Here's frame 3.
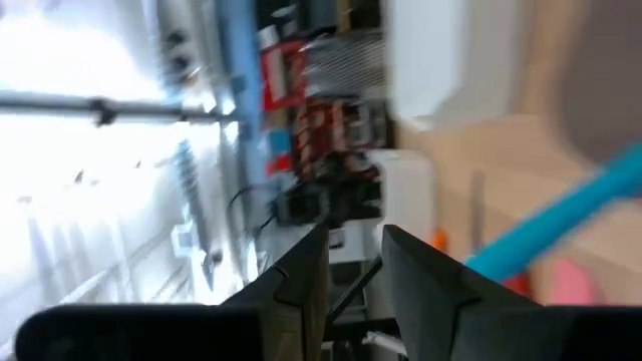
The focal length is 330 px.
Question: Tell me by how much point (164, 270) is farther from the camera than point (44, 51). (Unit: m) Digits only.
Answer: 1.46

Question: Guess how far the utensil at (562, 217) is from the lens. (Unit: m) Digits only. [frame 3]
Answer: 0.12

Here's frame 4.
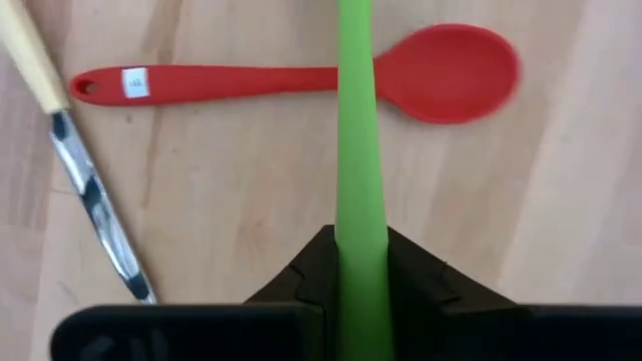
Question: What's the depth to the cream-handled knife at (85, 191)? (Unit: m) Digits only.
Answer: 0.16

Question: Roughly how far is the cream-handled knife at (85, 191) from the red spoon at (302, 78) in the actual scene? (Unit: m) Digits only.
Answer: 0.12

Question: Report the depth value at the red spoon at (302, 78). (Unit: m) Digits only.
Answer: 0.15

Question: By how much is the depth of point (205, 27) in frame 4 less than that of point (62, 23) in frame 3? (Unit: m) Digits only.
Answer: 2.35

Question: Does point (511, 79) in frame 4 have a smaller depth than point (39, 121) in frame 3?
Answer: yes

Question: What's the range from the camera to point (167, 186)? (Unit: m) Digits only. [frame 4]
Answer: 0.16

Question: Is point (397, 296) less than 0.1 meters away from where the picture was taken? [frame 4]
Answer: yes

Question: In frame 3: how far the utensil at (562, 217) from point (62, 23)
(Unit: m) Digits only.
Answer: 3.41

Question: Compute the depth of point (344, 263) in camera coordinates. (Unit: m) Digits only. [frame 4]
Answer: 0.08

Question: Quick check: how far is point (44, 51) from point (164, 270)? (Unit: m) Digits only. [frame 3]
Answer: 2.46

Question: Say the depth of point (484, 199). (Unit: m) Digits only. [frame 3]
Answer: 0.38

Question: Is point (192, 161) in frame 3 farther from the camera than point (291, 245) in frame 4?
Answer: yes

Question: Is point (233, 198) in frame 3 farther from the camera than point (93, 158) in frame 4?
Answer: yes

